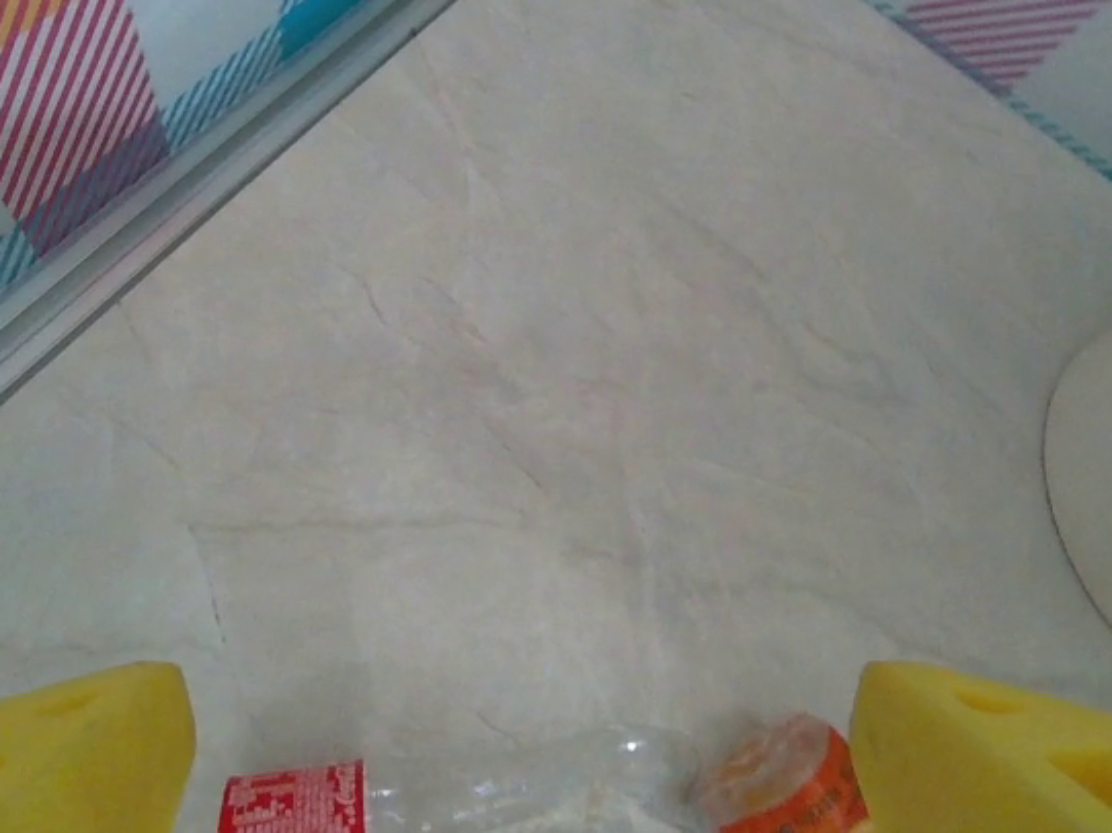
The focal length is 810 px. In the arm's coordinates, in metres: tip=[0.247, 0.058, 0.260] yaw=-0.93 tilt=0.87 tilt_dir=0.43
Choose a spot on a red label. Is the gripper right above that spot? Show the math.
Red label: at (292, 827)
Where the gripper would land: (366, 724)
Offset right in the picture: about -0.025 m
Offset up in the picture: about -0.030 m
Picture right, in the arm's axes = (cos(yaw), sin(yaw)) = (cos(-0.93), sin(-0.93)) = (0.598, -0.802)
Picture up, in the arm's axes = (-sin(yaw), cos(yaw)) = (0.802, 0.598)
Move = offset right * picture right + offset up * picture up = -0.025 * (0.598, -0.802) + (-0.030) * (0.802, 0.598) = (-0.039, 0.002) m
New position = tip + move = (0.247, 0.058) + (-0.039, 0.002) = (0.208, 0.060) m
Length of the move = sqrt((-0.039)^2 + 0.002^2) = 0.039 m
Lined up (within 0.02 m)? 0.039 >= 0.02, so no
